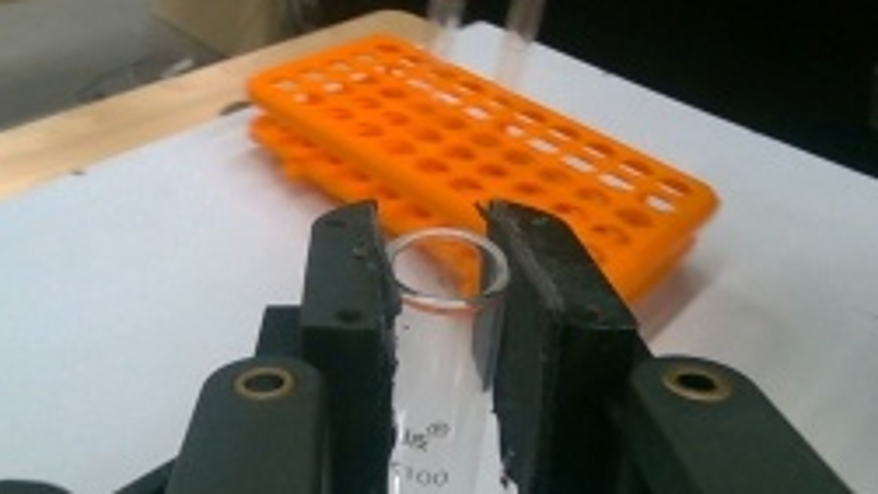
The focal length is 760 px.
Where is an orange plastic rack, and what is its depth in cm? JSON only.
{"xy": [386, 124], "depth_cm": 41.1}
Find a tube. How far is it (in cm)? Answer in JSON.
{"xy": [435, 450], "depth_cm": 10.0}
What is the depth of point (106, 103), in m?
0.542
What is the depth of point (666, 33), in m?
1.152
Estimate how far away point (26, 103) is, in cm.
179.5
